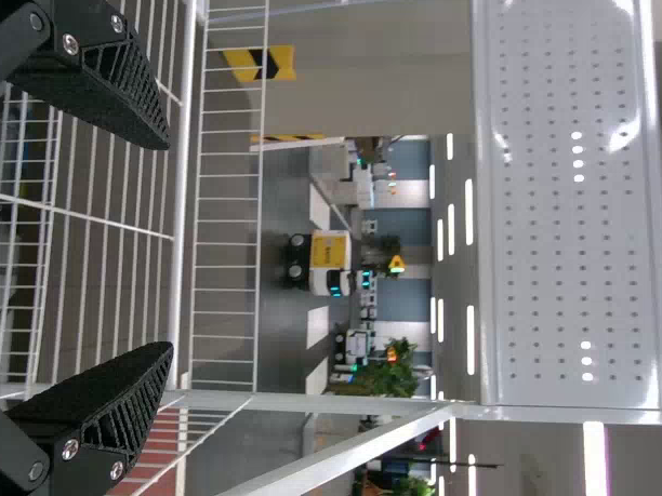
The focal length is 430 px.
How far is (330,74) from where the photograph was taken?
1.655 metres

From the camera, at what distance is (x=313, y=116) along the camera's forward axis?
2.069m

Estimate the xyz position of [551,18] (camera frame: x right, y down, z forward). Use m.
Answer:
(0.249, -0.260, 0.472)

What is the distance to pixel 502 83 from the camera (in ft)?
1.556

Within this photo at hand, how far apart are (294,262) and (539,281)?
4571mm

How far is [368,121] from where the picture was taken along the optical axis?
211.6 cm

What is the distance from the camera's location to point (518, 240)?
454 mm

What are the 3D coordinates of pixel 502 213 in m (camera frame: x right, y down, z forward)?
(0.185, -0.037, 0.458)

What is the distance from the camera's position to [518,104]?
1.533 ft

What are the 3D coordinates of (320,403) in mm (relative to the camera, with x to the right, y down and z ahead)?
(-11, 166, 455)

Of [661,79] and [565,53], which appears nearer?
[565,53]

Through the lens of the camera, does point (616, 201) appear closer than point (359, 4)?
Yes

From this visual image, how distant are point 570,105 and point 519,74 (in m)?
0.065

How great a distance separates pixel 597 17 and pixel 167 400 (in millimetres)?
642

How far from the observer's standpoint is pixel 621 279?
0.441 metres

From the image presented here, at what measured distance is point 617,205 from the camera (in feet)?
1.468

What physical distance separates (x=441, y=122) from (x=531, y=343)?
1.849 meters

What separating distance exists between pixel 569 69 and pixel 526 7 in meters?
0.089

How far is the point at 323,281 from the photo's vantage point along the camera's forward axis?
477.3 centimetres

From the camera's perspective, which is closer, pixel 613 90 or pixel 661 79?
pixel 613 90

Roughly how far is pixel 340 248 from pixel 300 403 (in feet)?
14.267
